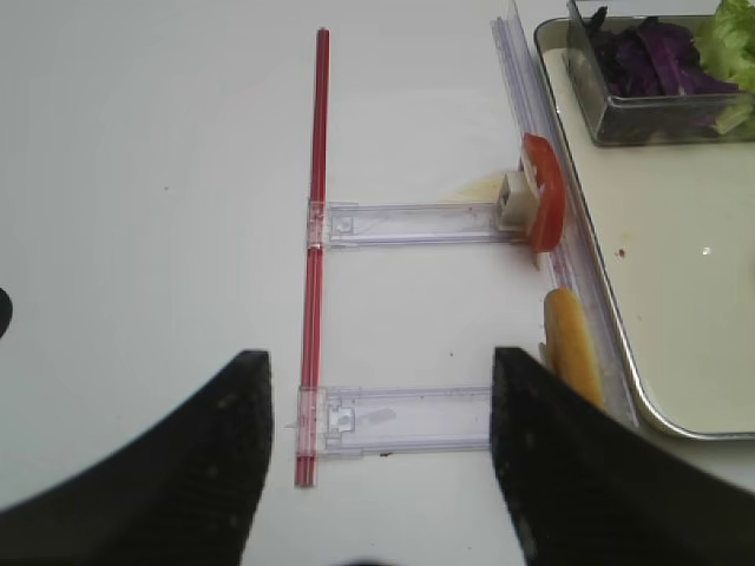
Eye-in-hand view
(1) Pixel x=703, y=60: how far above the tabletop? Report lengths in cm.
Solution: 3.1
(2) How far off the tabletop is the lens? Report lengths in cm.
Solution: 33.0
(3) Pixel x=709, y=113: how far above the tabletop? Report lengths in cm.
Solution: 3.1
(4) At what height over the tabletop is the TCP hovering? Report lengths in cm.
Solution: 21.4
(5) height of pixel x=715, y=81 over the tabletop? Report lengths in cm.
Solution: 3.9
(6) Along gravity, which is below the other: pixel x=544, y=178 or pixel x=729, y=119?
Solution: pixel x=729, y=119
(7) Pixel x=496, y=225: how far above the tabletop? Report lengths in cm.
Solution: 0.0
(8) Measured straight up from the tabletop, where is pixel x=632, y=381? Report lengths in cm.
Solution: 2.0
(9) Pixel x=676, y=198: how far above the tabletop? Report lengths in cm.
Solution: 0.0
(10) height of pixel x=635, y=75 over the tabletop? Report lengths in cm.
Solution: 3.4
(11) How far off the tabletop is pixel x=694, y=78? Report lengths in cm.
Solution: 4.0
